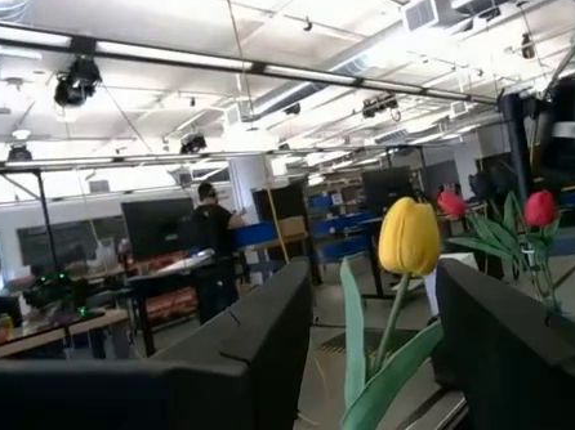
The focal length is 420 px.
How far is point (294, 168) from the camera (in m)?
5.574
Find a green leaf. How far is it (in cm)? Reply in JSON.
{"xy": [366, 411], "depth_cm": 22.2}
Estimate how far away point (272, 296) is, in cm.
7.9
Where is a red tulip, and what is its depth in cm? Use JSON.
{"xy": [542, 209], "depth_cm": 50.9}
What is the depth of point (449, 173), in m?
5.397
